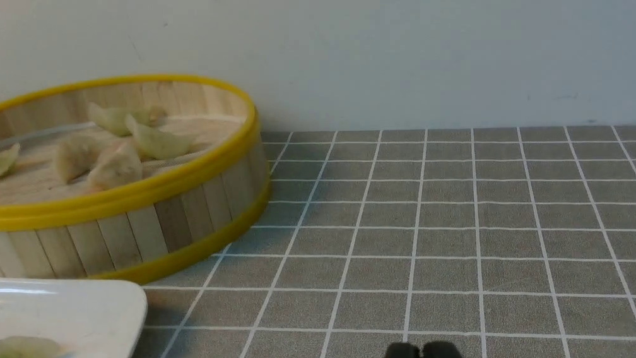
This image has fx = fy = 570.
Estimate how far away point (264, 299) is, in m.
0.38
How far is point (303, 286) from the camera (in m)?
0.39
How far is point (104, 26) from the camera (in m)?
0.56
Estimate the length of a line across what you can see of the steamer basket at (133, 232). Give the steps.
Real size ≈ 22.4 cm
Opposite edges: (0, 179), (268, 179)
Size in the image = 268 − 0 = 268 px
